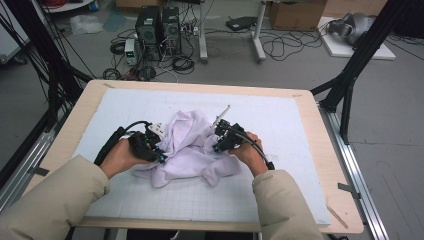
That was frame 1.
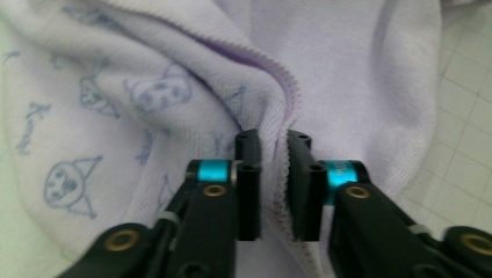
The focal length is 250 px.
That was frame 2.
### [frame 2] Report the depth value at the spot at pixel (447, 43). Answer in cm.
15.8 cm

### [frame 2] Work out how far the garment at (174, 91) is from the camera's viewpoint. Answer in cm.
11.6 cm

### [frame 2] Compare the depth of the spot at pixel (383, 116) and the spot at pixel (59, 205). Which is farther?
the spot at pixel (383, 116)

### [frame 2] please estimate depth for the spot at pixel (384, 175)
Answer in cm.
11.6 cm

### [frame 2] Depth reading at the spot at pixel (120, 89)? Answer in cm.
12.1 cm

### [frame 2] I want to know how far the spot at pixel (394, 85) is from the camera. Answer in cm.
13.6 cm

